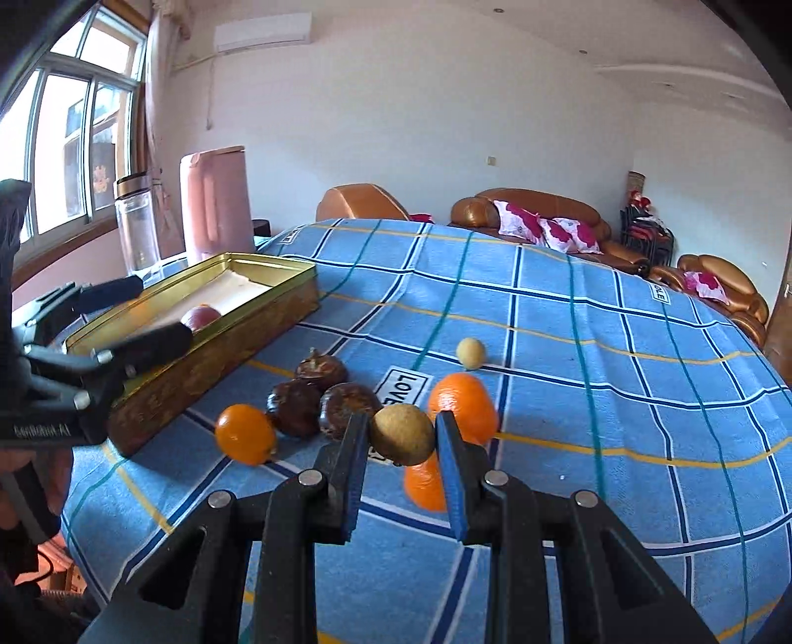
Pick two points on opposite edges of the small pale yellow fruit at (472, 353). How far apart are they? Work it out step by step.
Actual size ≈ 2.6 cm
Edges: (456, 353), (486, 353)
Size in pixels = 486 - 456 = 30 px
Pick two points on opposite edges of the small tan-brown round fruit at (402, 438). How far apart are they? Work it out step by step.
Actual size ≈ 2.5 cm
Edges: (400, 403), (404, 466)
Size in pixels = √((404 - 400)² + (466 - 403)²) = 63 px
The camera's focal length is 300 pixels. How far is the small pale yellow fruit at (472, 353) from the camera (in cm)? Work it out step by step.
Depth = focal length · actual size / size in pixels = 300 · 2.6 / 30 = 26.0 cm
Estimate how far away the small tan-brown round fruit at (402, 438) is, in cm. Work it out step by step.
Depth = focal length · actual size / size in pixels = 300 · 2.5 / 63 = 11.9 cm
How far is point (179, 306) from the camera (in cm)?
33.2
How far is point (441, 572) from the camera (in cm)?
11.5
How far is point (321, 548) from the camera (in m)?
0.123
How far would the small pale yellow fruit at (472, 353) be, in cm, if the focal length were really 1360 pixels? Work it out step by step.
Depth = focal length · actual size / size in pixels = 1360 · 2.6 / 30 = 117.9 cm
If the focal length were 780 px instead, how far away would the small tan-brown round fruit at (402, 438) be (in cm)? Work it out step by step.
Depth = focal length · actual size / size in pixels = 780 · 2.5 / 63 = 31.0 cm
